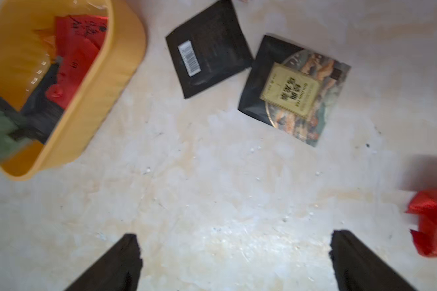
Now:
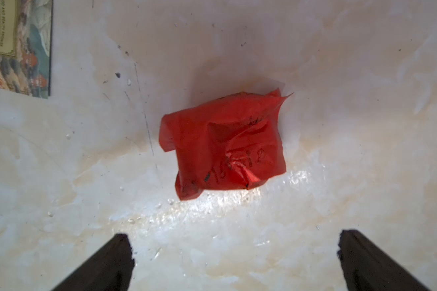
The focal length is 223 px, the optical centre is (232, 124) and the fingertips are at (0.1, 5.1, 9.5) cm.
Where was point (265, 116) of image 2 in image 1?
out of view
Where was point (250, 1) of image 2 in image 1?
out of view
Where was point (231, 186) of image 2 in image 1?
out of view
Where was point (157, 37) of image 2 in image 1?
[407, 128]
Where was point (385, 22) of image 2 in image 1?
out of view
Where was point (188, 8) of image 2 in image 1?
out of view
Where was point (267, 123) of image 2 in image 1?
out of view
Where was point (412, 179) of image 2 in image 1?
out of view
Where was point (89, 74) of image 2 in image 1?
[347, 139]
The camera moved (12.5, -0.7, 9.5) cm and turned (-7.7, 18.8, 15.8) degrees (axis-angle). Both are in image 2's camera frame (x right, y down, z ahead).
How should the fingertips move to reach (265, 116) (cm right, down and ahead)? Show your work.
In image 1: out of view, so can't triangulate
Depth ~ 13.4 cm
Right of the camera = (x - centre x) * depth / focal length = (265 - 232) * 13.4 / 223 = 2.0 cm
Down from the camera = (y - centre y) * depth / focal length = (116 - 124) * 13.4 / 223 = -0.5 cm
Offset = (right, down, depth) - fingertips = (2.0, -0.5, 13.4) - (0.1, 5.1, 9.5) = (1.9, -5.6, 3.9) cm
Between the fingers? no
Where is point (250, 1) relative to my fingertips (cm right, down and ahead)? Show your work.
In image 1: out of view, so can't triangulate
Depth ~ 14.1 cm
Right of the camera ~ 1.1 cm
Down from the camera ~ -7.2 cm
Offset = (right, down, depth) - fingertips = (1.1, -7.2, 14.1) - (0.1, 5.1, 9.5) = (1.0, -12.3, 4.6) cm
Between the fingers? no
